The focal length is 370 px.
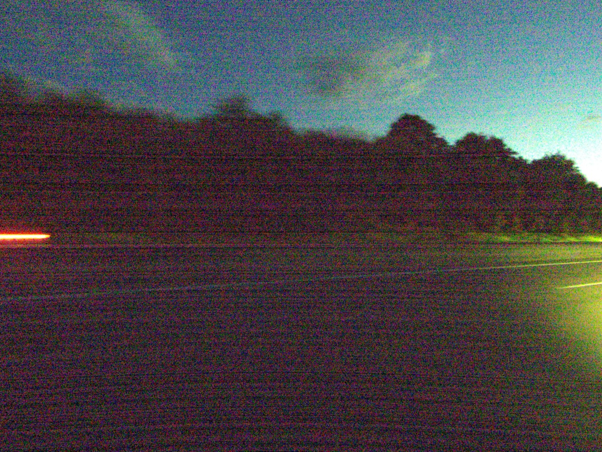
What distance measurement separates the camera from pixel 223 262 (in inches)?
404

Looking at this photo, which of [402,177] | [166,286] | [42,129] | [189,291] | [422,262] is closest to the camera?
[189,291]

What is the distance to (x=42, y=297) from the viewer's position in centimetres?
703

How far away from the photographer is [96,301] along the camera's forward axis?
6.81 m

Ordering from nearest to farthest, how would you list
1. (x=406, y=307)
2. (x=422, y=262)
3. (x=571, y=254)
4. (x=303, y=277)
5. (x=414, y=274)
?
(x=406, y=307)
(x=303, y=277)
(x=414, y=274)
(x=422, y=262)
(x=571, y=254)

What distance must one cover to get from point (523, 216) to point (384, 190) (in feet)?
104

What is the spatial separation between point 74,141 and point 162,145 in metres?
6.27

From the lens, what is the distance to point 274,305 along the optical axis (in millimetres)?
7026

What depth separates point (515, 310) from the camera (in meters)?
7.39

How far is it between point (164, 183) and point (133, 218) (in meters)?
4.44

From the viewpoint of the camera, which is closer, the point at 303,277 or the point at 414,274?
the point at 303,277

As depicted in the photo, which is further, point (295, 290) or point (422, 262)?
point (422, 262)

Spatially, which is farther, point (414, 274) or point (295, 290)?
point (414, 274)

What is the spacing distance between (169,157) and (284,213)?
1386cm

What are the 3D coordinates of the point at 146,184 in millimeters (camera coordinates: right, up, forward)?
(-12575, 3223, 29390)

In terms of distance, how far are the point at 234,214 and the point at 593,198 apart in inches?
2703

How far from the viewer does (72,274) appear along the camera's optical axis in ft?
26.7

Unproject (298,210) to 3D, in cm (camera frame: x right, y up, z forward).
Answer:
(-26, 160, 3958)

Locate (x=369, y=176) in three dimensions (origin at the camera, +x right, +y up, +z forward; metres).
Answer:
(8.24, 5.79, 45.64)

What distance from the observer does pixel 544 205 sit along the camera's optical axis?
206 ft

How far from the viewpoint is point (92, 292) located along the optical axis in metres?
7.65

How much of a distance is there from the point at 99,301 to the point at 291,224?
31.8m

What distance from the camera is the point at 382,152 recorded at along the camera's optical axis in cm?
4377
